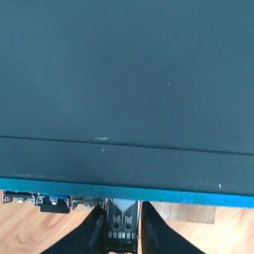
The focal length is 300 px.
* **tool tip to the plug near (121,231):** 2.6 cm.
